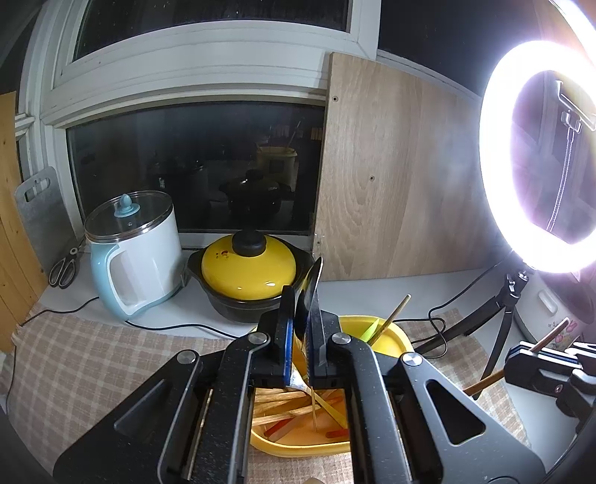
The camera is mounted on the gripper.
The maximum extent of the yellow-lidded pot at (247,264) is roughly 5.5 inches.
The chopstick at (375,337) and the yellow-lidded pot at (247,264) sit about 7.5 inches from each other.
